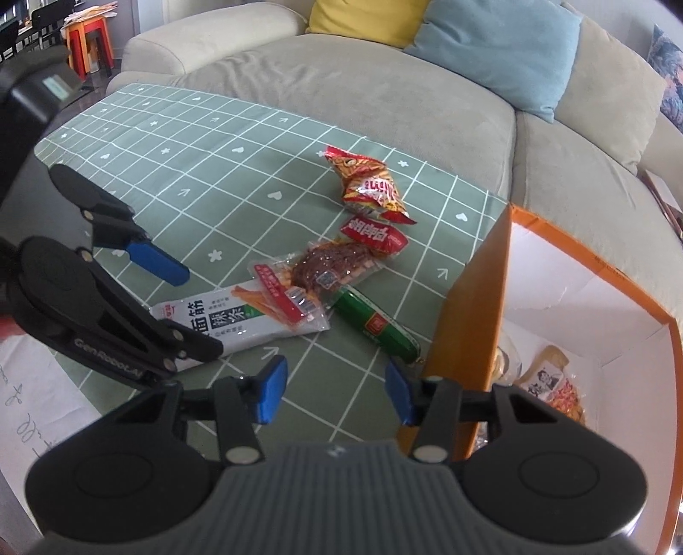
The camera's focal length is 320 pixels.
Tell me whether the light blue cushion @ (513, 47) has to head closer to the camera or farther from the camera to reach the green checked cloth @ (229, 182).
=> closer
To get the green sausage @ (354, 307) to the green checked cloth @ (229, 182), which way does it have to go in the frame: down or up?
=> up
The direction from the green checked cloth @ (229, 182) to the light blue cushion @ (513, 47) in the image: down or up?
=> up
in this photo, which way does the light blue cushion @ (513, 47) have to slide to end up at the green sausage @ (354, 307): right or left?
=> left
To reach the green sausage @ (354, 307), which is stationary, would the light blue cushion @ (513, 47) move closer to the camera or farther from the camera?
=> closer
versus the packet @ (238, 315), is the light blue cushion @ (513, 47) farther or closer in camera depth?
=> farther
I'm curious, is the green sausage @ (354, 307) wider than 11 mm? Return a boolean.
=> true
